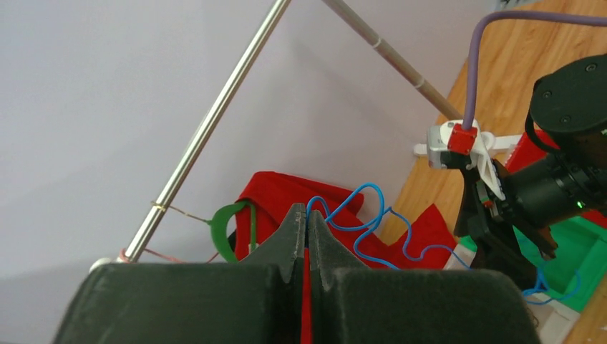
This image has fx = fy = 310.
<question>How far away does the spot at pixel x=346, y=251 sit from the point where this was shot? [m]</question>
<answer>About 0.091 m.</answer>
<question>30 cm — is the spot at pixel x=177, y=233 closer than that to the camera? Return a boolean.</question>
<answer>false</answer>
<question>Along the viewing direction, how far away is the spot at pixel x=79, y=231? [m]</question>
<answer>Estimated at 0.555 m.</answer>
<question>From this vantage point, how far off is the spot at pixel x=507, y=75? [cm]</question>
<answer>71.7 cm or so.</answer>
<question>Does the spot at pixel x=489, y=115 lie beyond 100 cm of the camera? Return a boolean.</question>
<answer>false</answer>
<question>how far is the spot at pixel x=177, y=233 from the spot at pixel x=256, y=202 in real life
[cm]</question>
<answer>The distance is about 22.5 cm.</answer>
